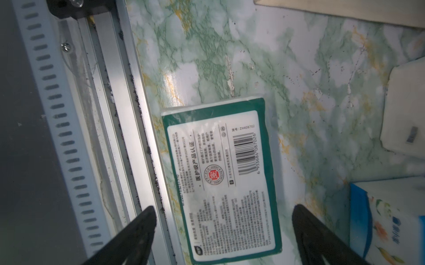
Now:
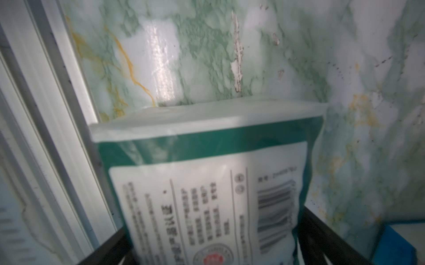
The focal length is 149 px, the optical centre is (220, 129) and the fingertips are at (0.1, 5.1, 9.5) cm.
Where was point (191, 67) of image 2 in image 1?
[205, 85]
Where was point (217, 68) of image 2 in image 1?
[220, 84]
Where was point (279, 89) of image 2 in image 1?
[256, 93]
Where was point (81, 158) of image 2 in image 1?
[138, 146]
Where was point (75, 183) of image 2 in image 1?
[132, 164]
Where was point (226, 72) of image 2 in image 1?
[225, 86]
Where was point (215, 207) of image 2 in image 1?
[212, 143]
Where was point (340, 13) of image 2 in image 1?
[284, 49]
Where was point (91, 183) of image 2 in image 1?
[142, 163]
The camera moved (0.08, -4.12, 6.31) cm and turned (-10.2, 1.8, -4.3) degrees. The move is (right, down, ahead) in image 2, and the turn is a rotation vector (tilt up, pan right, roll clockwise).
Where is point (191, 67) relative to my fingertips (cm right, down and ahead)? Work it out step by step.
Same point in image 1: (205, 85)
Lens distortion: small
Corrected for the turn = (205, 85) rotated by (10.2, -1.8, 4.3) degrees = (204, 53)
Parallax in y = 53 - 67 = -14 px
Pixels from centre = 53 - 129 = -76 px
Depth = (focal length * move down - pixels from centre * move ahead) / parallax = (149 * (-4.12) - (-76) * 6.31) / (-14) = (-613.88 - (-479.56)) / (-14) = -134.32 / (-14) = 9.6 cm
Right of the camera ~ -1.9 cm
Down from the camera ~ -3.7 cm
From the fingertips = (right, down, depth) - fingertips = (-1.9, -3.7, 9.6) - (0.1, 5.1, 9.5) = (-2.0, -8.8, 0.1) cm
Between the fingers? no
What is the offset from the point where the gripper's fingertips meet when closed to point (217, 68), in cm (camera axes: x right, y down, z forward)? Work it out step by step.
Same point in image 1: (220, 84)
Lens distortion: small
Corrected for the turn = (220, 84) rotated by (10.2, -1.8, 4.3) degrees = (220, 53)
Parallax in y = 53 - 68 = -15 px
Pixels from centre = 53 - 129 = -76 px
Depth = (focal length * move down - pixels from centre * move ahead) / parallax = (149 * (-4.12) - (-76) * 6.31) / (-15) = (-613.88 - (-479.56)) / (-15) = -134.32 / (-15) = 9.0 cm
Right of the camera ~ -0.2 cm
Down from the camera ~ -3.4 cm
From the fingertips = (right, down, depth) - fingertips = (-0.2, -3.4, 9.0) - (0.1, 5.1, 9.5) = (-0.3, -8.5, -0.5) cm
Between the fingers? no
